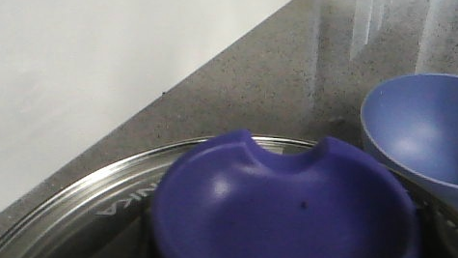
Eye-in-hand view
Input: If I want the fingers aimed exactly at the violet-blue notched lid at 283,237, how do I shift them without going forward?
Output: left 2mm, then up 3mm
